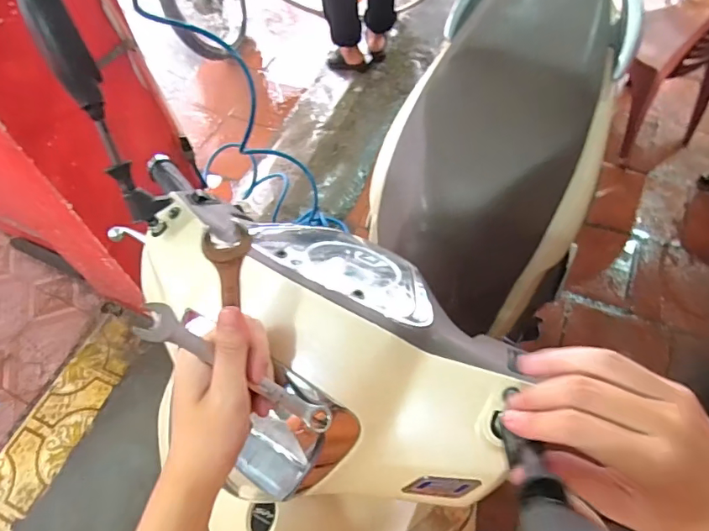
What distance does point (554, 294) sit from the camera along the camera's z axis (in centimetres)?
110.1

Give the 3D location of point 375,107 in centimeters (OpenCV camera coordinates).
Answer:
(8.6, -65.6, 207.2)

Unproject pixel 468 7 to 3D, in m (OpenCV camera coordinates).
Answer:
(0.256, -0.581, 1.119)

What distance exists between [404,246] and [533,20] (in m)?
0.564

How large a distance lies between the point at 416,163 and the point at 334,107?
1.274m

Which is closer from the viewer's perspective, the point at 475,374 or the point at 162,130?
the point at 475,374

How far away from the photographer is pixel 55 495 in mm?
1368

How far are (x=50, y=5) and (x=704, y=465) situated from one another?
560 mm

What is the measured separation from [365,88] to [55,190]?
1435 mm

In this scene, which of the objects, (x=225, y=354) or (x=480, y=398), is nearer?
(x=225, y=354)

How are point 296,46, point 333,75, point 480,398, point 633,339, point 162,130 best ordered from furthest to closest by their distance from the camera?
point 296,46 > point 333,75 > point 633,339 > point 162,130 > point 480,398

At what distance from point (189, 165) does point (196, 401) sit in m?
1.144

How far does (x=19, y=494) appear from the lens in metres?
1.321

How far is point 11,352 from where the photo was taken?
153.0 centimetres

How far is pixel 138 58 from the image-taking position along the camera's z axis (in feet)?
3.619

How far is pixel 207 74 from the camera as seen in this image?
2.324 m

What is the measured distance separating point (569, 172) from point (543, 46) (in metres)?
0.273

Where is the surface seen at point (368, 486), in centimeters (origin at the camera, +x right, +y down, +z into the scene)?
(1.1, 17.6, 39.6)

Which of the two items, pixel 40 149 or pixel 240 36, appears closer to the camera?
pixel 40 149

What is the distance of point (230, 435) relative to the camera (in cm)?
32.3

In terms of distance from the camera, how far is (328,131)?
2.004 m

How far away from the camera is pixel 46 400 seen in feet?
4.740

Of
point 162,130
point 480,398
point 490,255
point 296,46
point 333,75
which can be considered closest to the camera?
point 480,398
